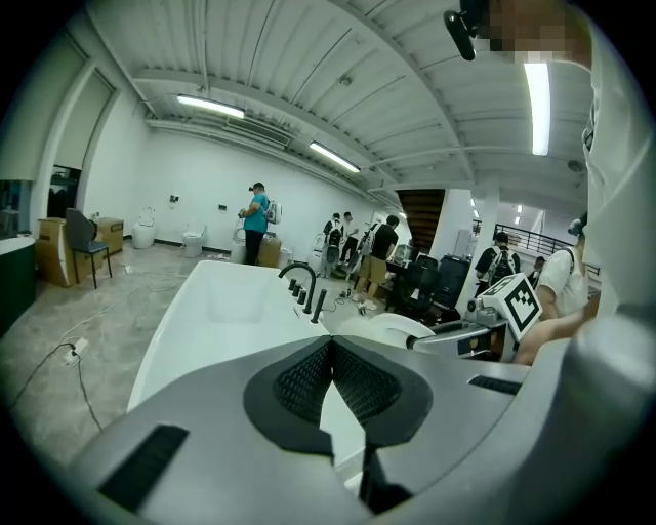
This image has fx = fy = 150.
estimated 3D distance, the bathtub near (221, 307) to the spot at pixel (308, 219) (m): 3.3
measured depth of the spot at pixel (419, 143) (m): 1.9
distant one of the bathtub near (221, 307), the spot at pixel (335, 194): spot at pixel (335, 194)
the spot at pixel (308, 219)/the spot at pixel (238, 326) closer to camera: spot at pixel (238, 326)
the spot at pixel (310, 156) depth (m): 3.5
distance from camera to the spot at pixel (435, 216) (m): 3.6
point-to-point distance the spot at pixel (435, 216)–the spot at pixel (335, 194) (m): 2.8
